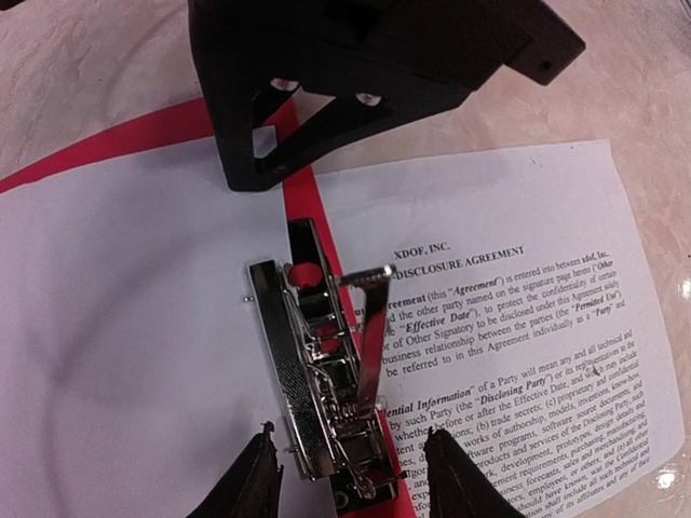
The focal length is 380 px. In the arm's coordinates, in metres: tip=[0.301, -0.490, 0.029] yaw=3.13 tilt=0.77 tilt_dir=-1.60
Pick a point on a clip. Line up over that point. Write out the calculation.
Clip: at (327, 382)
Spot straight below the gripper: (350, 441)
Offset right in the image: about -0.007 m
Offset up in the image: about 0.019 m
Image right, in the arm's axes = (cos(yaw), sin(yaw)) = (cos(3.13), sin(3.13)) = (-1.000, 0.012)
Image up, in the arm's axes = (-sin(yaw), cos(yaw)) = (-0.012, -1.000)
Move = offset right * image right + offset up * image up = -0.007 * (-1.000, 0.012) + 0.019 * (-0.012, -1.000) = (0.007, -0.019) m
New position = tip + move = (0.301, -0.490) + (0.007, -0.019) = (0.308, -0.509) m
Length of the move = sqrt(0.007^2 + (-0.019)^2) = 0.02025 m
Lined up before the move (within 0.02 m)? 0.02025 >= 0.02, so no
